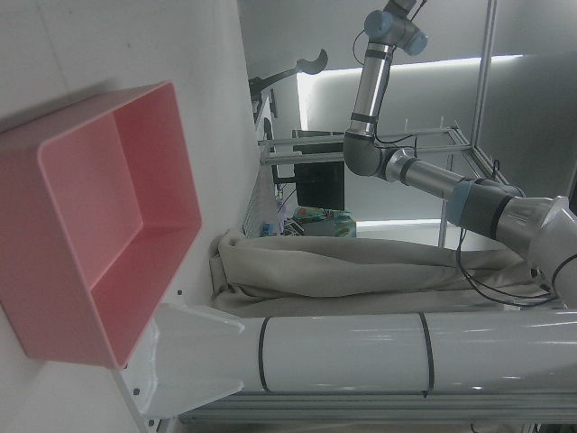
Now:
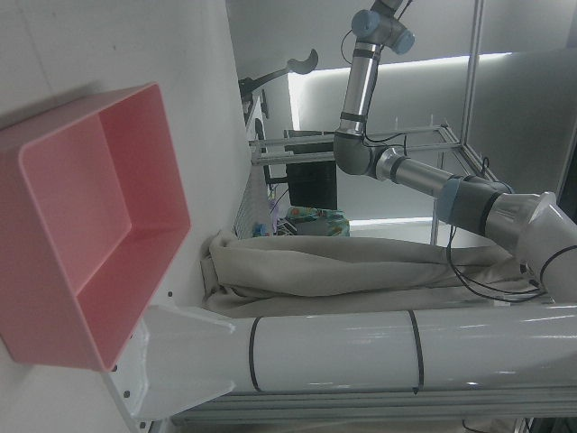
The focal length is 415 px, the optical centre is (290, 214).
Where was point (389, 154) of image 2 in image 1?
[399, 156]
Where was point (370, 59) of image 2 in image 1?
[383, 59]
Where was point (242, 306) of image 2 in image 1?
[250, 305]
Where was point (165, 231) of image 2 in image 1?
[176, 229]
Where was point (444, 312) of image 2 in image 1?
[456, 316]
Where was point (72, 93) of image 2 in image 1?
[87, 90]
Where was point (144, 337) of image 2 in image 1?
[154, 335]
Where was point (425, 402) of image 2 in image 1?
[434, 406]
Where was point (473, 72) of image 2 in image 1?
[485, 74]
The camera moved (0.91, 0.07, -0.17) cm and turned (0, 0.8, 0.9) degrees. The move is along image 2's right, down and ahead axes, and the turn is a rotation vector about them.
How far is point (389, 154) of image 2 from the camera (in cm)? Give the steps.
Match in image 1: (399, 156)
Lens distortion: small
Without the rotation = (399, 156) rotated by (0, -0.8, -0.9) degrees = (392, 155)
Shift in x = 392 − 389 = 3 px, too small to triangulate
Estimated depth ≈ 134.7 cm
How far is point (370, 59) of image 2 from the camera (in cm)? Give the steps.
Match in image 1: (383, 59)
Lens distortion: small
Without the rotation = (383, 59) rotated by (0, -0.8, -0.9) degrees = (374, 58)
Shift in x = 374 − 370 = 4 px, too small to triangulate
Estimated depth ≈ 122.5 cm
